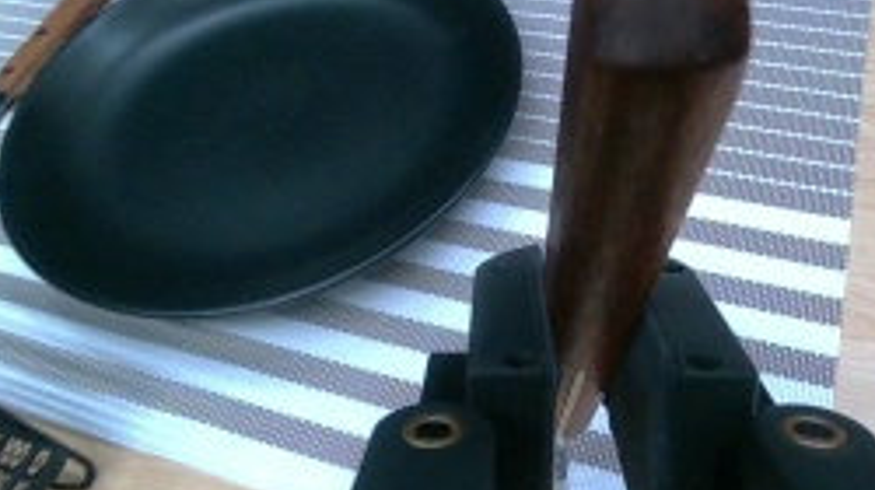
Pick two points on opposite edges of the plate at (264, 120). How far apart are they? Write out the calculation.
True size: about 20.8 cm
Edge pixels: (2, 211), (517, 39)
Apparent size = sqrt((517 - 2)^2 + (211 - 39)^2) = 543 px
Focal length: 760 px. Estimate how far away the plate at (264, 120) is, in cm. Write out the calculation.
Distance from the camera = focal length * true size / apparent size = 760 * 20.8 / 543 = 29.1 cm
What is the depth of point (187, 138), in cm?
31.9
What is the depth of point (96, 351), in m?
0.277
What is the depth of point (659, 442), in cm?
8.2
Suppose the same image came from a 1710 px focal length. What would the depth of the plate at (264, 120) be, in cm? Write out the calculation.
Distance from the camera = focal length * true size / apparent size = 1710 * 20.8 / 543 = 65.5 cm
